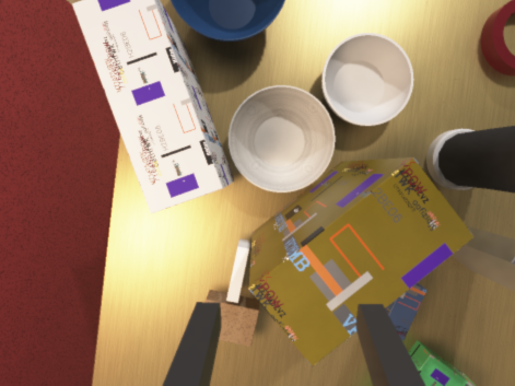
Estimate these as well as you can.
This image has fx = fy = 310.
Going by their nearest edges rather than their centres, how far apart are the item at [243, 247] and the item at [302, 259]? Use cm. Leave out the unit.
1.1
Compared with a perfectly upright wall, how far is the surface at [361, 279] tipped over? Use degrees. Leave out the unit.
90
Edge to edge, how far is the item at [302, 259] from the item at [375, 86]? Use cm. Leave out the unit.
5.1
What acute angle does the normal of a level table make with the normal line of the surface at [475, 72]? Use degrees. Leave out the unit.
0
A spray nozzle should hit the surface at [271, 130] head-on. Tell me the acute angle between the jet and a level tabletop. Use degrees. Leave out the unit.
90
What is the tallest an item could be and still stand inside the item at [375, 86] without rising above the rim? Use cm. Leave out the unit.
3.8
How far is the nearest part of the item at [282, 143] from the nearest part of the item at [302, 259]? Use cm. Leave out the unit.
1.0
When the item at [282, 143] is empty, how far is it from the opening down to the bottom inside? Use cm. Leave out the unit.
4.2
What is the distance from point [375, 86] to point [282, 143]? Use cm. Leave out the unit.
16.2
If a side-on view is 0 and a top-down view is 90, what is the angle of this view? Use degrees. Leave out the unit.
85
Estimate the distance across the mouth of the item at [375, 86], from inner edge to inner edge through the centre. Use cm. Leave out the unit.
11.9
